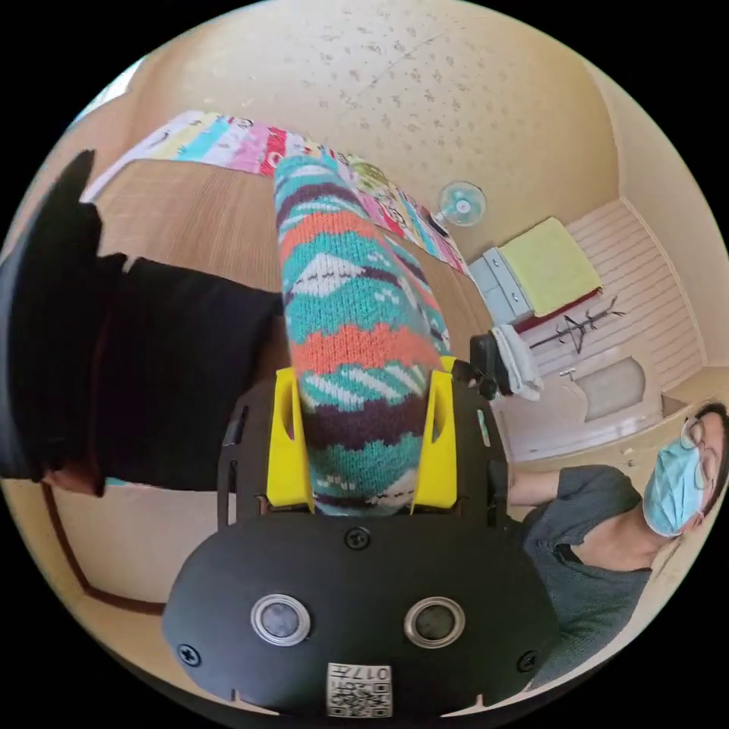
Depth order question: does the surface at <508, 386> come after the surface at <275, 525> going away from the camera? True or false? -> True.
What's the camera's distance to the surface at <485, 274>? -> ~2.42 metres.
In terms of distance from the camera, does the surface at <273, 238> exceed the surface at <530, 285>? True or false? -> False.
Please tell me the depth of the surface at <500, 273> as seen from the camera. -> ~2.27 metres.
